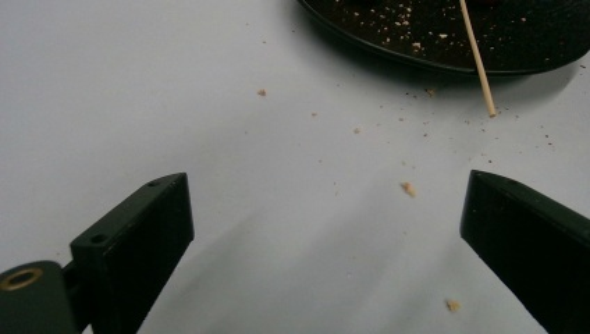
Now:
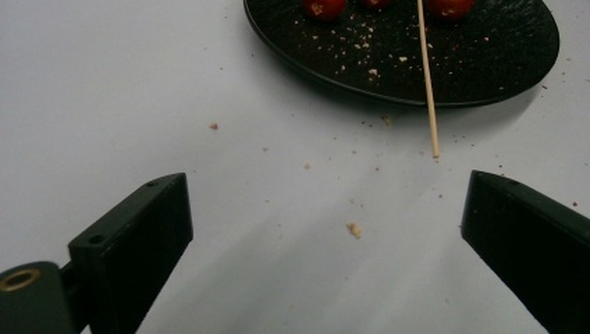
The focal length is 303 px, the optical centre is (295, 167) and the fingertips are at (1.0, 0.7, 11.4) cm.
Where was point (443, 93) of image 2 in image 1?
[489, 64]
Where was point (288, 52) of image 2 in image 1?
[335, 23]
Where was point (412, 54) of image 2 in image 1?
[451, 32]
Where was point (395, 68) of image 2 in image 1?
[437, 44]
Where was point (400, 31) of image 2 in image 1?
[436, 12]
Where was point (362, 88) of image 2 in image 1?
[410, 55]
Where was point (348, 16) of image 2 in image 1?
out of view
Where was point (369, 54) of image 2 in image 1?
[409, 31]
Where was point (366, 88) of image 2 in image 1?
[415, 56]
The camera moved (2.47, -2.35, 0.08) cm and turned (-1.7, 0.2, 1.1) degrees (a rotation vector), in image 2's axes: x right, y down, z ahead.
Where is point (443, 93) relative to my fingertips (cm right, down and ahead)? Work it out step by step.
Same point in image 1: (489, 64)
Lens distortion: small
Corrected for the turn = (489, 64) rotated by (1.7, -0.2, -1.1) degrees = (487, 50)
Disparity in x = 487 - 443 = 44 px
Pixels from centre = 487 - 295 = 192 px
Depth = (focal length * move right - pixels from centre * move ahead) / disparity = (303 * 2.47 - 192 * 0.08) / 44 = (748.41 - 15.36) / 44 = 733.05 / 44 = 16.7 cm
Right of the camera = (x - centre x) * depth / focal length = (443 - 295) * 16.7 / 303 = 8.2 cm
Down from the camera = (y - centre y) * depth / focal length = (93 - 167) * 16.7 / 303 = -4.1 cm
From the fingertips = (right, down, depth) - fingertips = (8.2, -4.1, 16.7) - (1.0, 0.7, 11.4) = (7.2, -4.8, 5.3) cm
Would the fingertips close on that exact spot? no
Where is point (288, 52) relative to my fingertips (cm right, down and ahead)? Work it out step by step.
Same point in image 1: (335, 23)
Lens distortion: small
Corrected for the turn = (335, 23) rotated by (1.7, -0.2, -1.1) degrees = (332, 11)
Disparity in x = 332 - 288 = 44 px
Pixels from centre = 332 - 295 = 37 px
Depth = (focal length * move right - pixels from centre * move ahead) / disparity = (303 * 2.47 - 37 * 0.08) / 44 = (748.41 - 2.96) / 44 = 745.45 / 44 = 16.9 cm
Right of the camera = (x - centre x) * depth / focal length = (288 - 295) * 16.9 / 303 = -0.4 cm
Down from the camera = (y - centre y) * depth / focal length = (52 - 167) * 16.9 / 303 = -6.4 cm
From the fingertips = (right, down, depth) - fingertips = (-0.4, -6.4, 16.9) - (1.0, 0.7, 11.4) = (-1.4, -7.1, 5.5) cm
Would the fingertips close on that exact spot? no
